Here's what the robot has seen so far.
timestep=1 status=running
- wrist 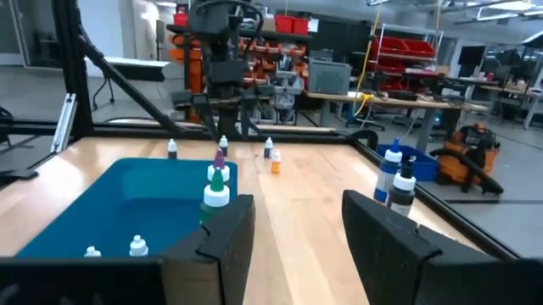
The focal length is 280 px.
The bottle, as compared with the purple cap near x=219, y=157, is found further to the right in the image.
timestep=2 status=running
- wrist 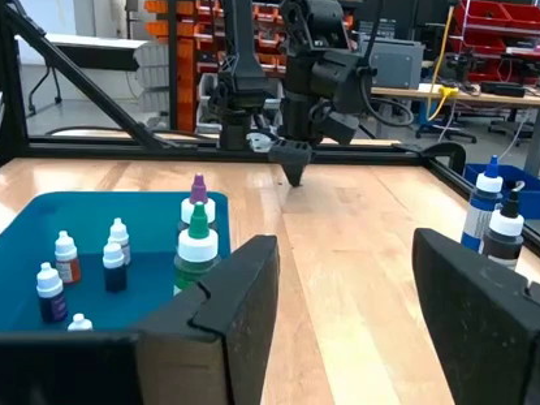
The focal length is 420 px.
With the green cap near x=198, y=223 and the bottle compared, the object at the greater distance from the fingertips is the bottle.
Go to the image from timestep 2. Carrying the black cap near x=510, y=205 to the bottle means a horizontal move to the left in the frame.
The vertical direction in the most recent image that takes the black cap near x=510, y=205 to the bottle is down.
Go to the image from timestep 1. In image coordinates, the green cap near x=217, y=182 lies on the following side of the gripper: left.
